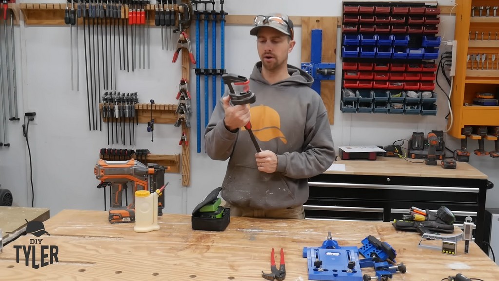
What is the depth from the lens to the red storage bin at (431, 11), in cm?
366.2
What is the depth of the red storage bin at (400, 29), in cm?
366.6
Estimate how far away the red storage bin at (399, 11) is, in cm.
364.8
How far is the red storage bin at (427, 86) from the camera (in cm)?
375.2
